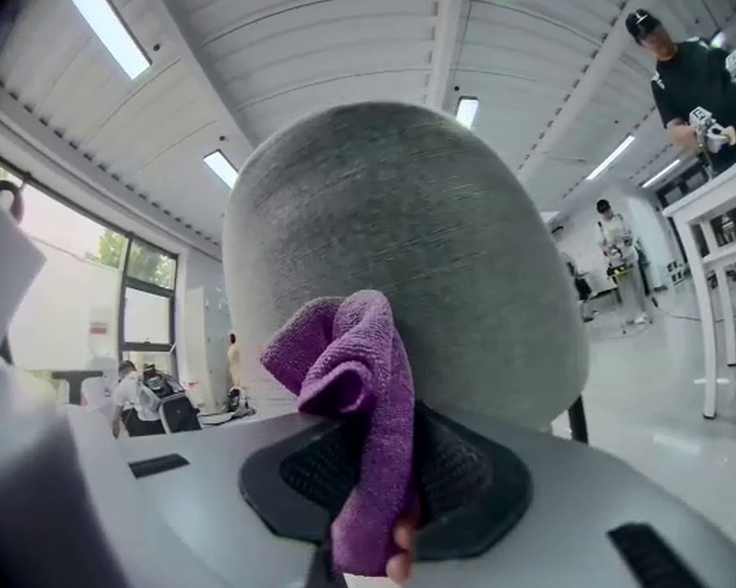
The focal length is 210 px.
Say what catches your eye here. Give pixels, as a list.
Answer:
- cloth [358, 411]

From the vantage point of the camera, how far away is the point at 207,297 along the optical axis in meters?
2.934

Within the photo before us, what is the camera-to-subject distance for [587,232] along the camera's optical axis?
154.29 inches

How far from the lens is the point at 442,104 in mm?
1864

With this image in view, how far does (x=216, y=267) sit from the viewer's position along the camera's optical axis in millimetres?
3796

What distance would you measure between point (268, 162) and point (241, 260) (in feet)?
0.301

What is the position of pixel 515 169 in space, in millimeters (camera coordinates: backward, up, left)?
(-2976, 2289, -2602)

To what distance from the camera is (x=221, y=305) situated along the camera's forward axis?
10.553ft

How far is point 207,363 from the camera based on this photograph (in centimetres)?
261.6

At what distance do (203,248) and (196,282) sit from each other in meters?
0.648

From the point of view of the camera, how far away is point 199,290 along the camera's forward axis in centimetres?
288.3

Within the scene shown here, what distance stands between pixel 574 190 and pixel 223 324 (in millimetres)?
7774

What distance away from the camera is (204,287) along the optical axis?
291.0cm

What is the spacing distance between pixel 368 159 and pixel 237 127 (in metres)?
2.477

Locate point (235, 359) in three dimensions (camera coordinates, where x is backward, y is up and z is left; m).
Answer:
(-2.616, -0.868, 1.803)
